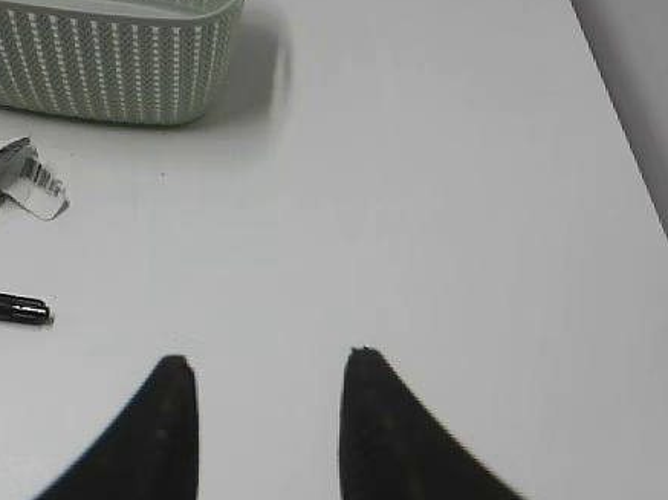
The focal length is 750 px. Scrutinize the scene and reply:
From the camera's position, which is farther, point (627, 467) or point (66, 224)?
point (66, 224)

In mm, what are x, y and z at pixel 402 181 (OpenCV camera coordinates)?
(42, -42, 460)

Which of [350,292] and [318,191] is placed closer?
[350,292]

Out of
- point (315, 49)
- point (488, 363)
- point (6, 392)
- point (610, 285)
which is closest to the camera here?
point (6, 392)

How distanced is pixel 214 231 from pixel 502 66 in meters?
0.250

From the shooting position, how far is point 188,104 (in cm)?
44.8

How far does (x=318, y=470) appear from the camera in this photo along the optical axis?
0.341 m

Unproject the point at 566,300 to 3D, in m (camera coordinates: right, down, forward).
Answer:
(0.126, 0.027, 0.419)

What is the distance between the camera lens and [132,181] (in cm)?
43.4

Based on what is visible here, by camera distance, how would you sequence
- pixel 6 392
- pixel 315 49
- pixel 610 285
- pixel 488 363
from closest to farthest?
pixel 6 392 < pixel 488 363 < pixel 610 285 < pixel 315 49

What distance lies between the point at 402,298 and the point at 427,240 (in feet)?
0.146

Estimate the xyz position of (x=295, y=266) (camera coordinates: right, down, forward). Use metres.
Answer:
(-0.021, 0.009, 0.409)

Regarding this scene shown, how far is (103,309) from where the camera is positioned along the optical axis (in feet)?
1.238

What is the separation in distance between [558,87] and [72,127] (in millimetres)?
326

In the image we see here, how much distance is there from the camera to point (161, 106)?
0.442 metres

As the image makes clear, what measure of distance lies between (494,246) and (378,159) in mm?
90

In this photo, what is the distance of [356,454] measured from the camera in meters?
0.106

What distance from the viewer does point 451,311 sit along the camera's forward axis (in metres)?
0.405

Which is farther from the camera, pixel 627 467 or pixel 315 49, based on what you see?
pixel 315 49

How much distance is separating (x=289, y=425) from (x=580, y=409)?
0.471 feet

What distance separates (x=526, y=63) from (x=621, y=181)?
4.60 inches

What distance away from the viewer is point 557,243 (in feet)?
1.456

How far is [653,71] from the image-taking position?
540 millimetres
